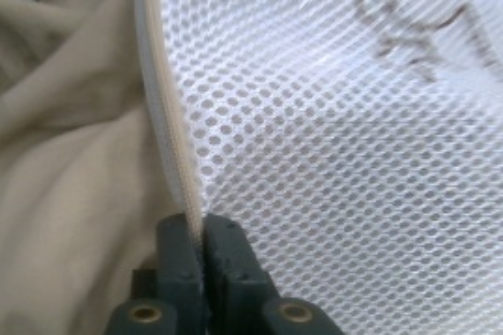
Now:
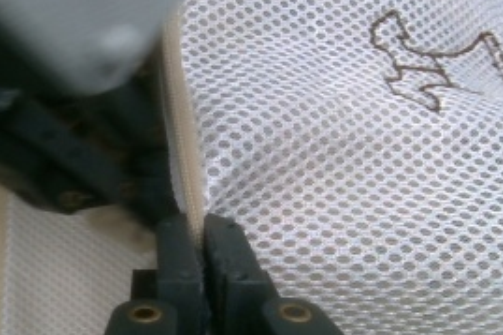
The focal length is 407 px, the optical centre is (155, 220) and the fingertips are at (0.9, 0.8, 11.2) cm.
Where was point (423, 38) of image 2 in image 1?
[410, 8]
